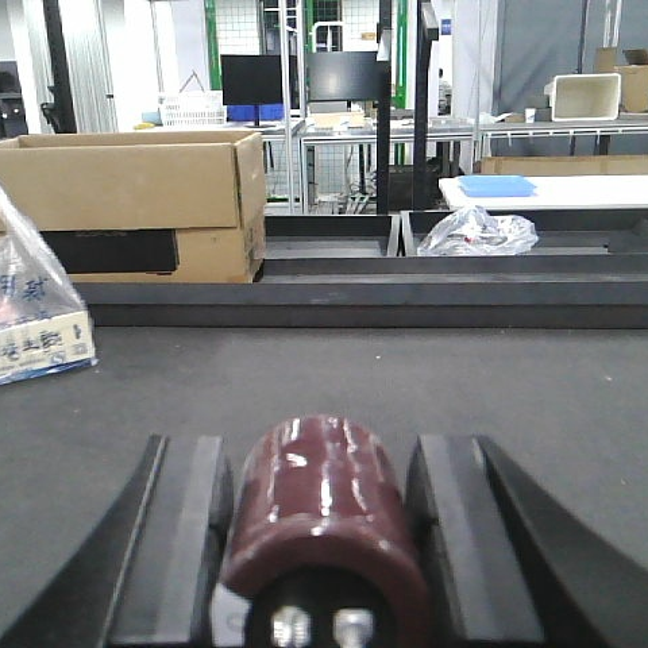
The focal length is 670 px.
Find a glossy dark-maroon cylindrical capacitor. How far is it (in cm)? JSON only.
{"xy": [326, 528], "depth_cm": 8.8}
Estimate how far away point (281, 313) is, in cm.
103.6
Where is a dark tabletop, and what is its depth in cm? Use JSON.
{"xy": [602, 407], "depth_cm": 78.3}
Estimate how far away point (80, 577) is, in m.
0.079
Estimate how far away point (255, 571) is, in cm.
8.6
